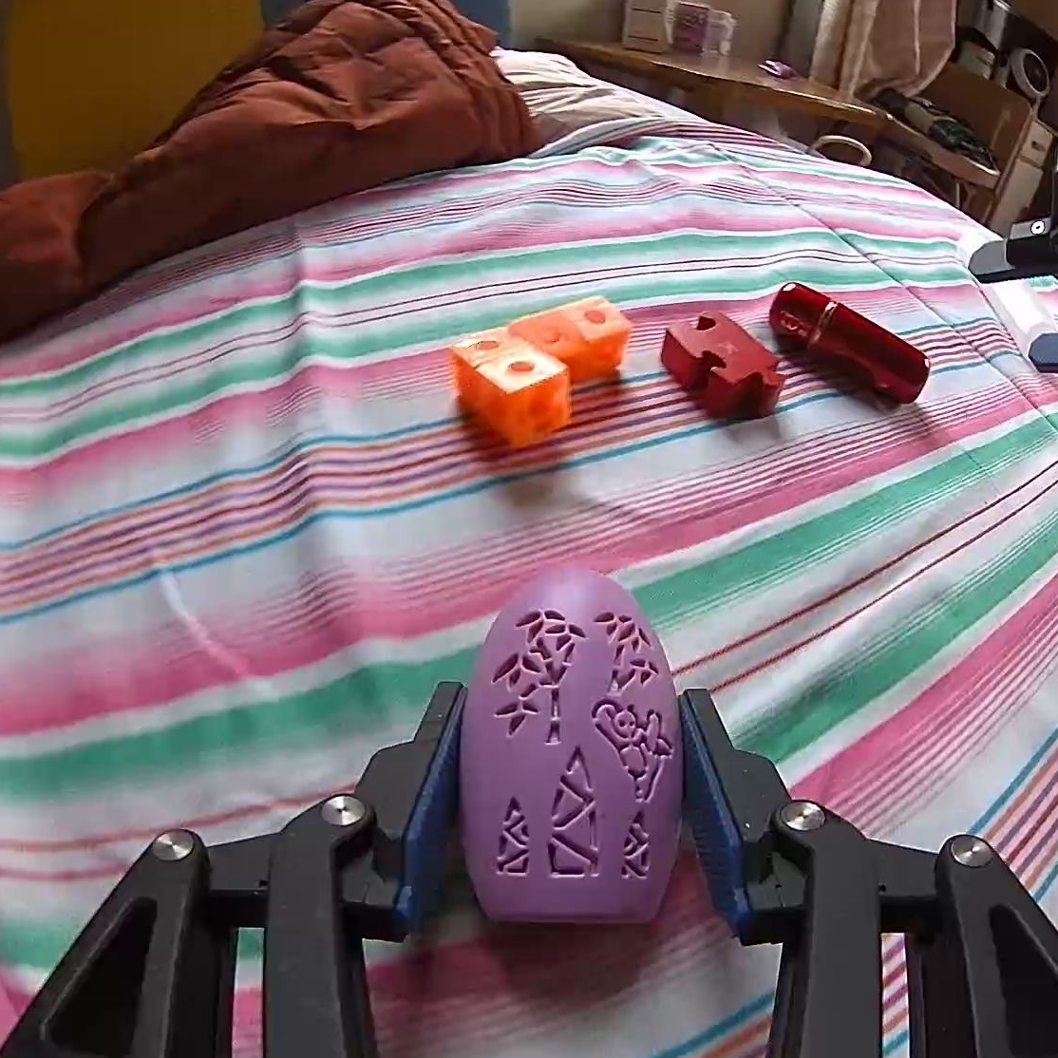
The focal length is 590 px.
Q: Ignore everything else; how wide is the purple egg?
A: ~1.6 inches
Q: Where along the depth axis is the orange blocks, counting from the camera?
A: ~6.3 inches
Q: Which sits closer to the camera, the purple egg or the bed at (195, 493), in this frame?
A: The purple egg
